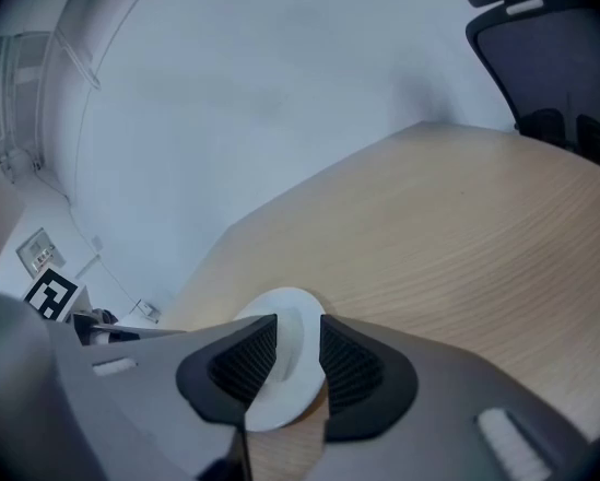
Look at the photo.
### Work out how far the plate @ (287,314) is from the camera's viewpoint.
7.0 inches

### Work out how far the surface at (202,253) is from the camera's viewpoint.
36.1 inches

### Work out how far the surface at (332,180) is from the camera's viewpoint.
17.6 inches

### Work out how far the surface at (364,297) is from the camera's viewpoint.
6.0 inches

